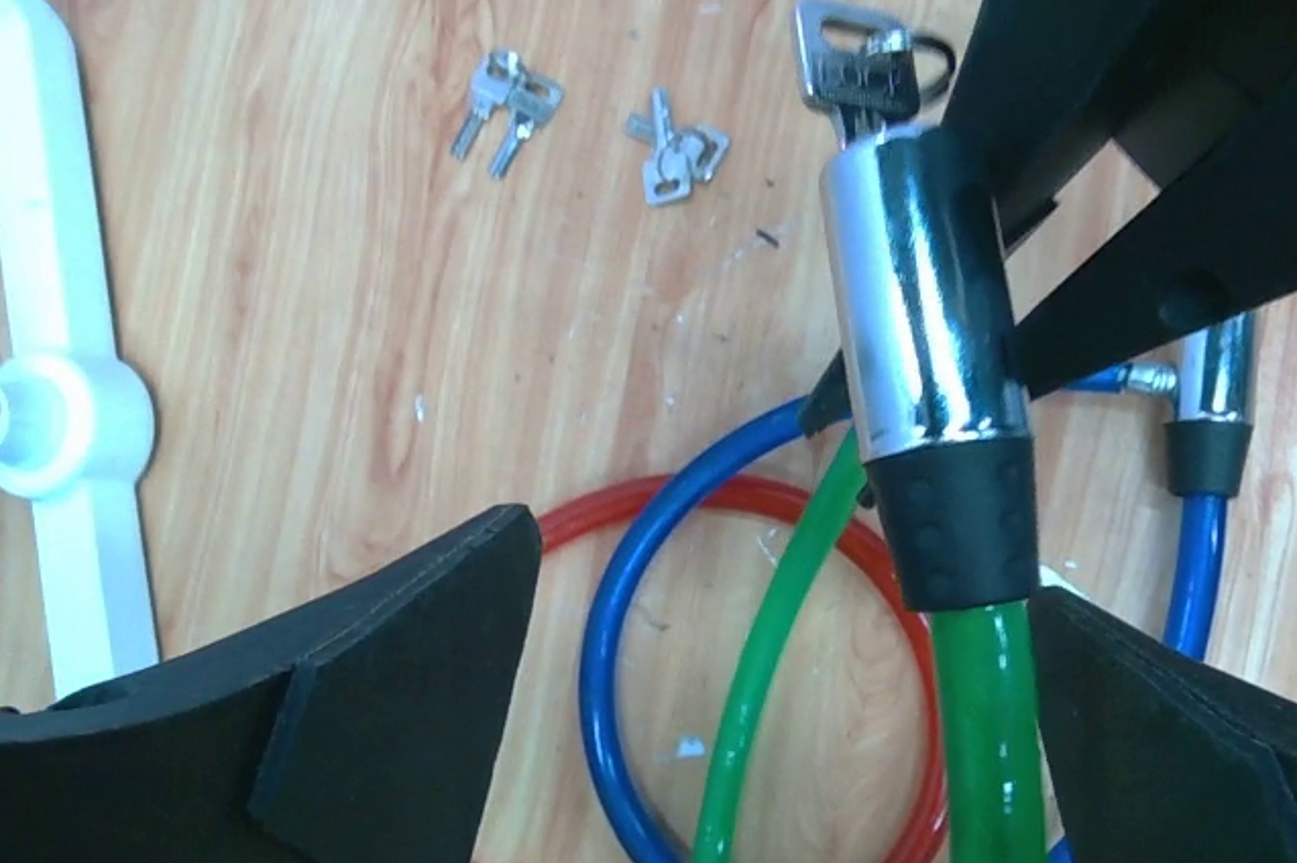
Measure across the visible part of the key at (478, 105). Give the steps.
True size ≈ 4.4 cm
Edges: (450, 153), (510, 52)
Apparent size = √((510 − 450)² + (153 − 52)²) = 117 px
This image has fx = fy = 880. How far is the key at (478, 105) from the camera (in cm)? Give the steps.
Depth = focal length × true size ÷ apparent size = 880 × 4.4 ÷ 117 = 33.1 cm
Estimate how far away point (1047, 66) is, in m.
0.10
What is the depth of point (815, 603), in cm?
29.5
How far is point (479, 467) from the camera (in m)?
0.32
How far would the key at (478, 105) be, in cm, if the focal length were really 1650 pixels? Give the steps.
Depth = focal length × true size ÷ apparent size = 1650 × 4.4 ÷ 117 = 62.1 cm
